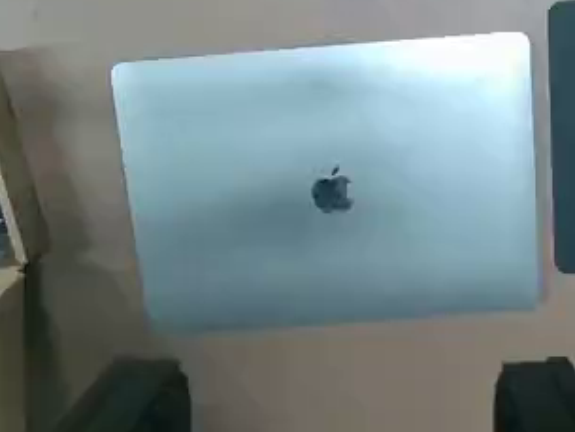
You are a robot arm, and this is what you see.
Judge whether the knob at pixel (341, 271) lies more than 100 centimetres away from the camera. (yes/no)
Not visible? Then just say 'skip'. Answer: skip
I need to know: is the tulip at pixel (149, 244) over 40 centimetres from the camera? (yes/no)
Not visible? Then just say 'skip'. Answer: skip
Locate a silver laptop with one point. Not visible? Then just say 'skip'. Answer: (330, 178)
